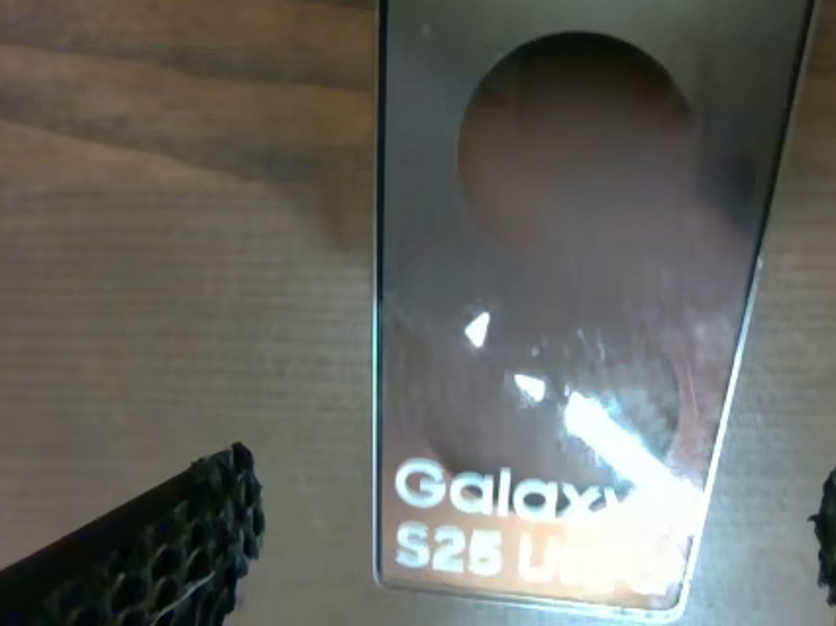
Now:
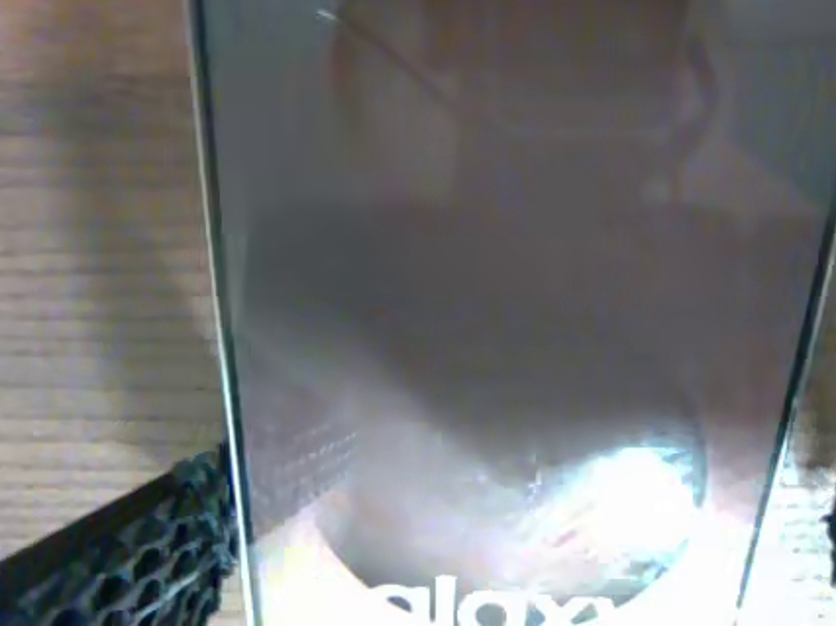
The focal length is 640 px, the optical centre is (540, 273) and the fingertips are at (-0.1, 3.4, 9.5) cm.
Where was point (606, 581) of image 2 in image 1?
[615, 486]
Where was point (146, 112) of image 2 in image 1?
[338, 167]
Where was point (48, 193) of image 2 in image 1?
[270, 216]
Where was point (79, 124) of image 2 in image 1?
[296, 175]
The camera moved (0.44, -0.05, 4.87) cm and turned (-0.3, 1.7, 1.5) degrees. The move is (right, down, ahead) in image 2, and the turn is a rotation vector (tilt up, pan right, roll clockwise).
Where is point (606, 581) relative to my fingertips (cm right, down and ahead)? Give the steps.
In image 1: (615, 486)
Lens distortion: small
With the camera's turn undone = (615, 486) rotated by (0.3, -1.7, -1.5) degrees = (601, 480)
Shift in y = 480 − 581 = -101 px
Pixels from centre = 480 − 273 = 207 px
Depth = (focal length × move down − pixels from centre × move ahead) ÷ shift = (640 × (-0.05) − 207 × 4.87) ÷ (-101) = (-32 − 1008.09) ÷ (-101) = -1040.09 ÷ (-101) = 10.3 cm
Right of the camera = (x − centre x) × depth ÷ focal length = (606 − 540) × 10.3 ÷ 640 = 1.1 cm
Down from the camera = (y − centre y) × depth ÷ focal length = (581 − 273) × 10.3 ÷ 640 = 5.0 cm
Offset = (right, down, depth) − fingertips = (1.1, 5.0, 10.3) − (-0.1, 3.4, 9.5) = (1.2, 1.6, 0.8) cm
Is that point where the fingertips would close? maybe
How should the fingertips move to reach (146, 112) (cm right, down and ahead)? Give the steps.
In image 1: (338, 167)
Lens distortion: small
With the camera's turn undone = (338, 167) rotated by (0.3, -1.7, -1.5) degrees = (314, 168)
Shift in x = 314 − 146 = 168 px
Pixels from centre = 314 − 540 = -226 px
Depth = (focal length × move right − pixels from centre × move ahead) ÷ shift = (640 × 0.44 − (-226) × 4.87) ÷ 168 = (281.6 − (-1100.62)) ÷ 168 = 1382.22 ÷ 168 = 8.2 cm
Right of the camera = (x − centre x) × depth ÷ focal length = (146 − 540) × 8.2 ÷ 640 = -5.0 cm
Down from the camera = (y − centre y) × depth ÷ focal length = (112 − 273) × 8.2 ÷ 640 = -2.1 cm
Offset = (right, down, depth) − fingertips = (-5.0, -2.1, 8.2) − (-0.1, 3.4, 9.5) = (-4.9, -5.5, -1.3) cm
Is that point where the fingertips would close? no
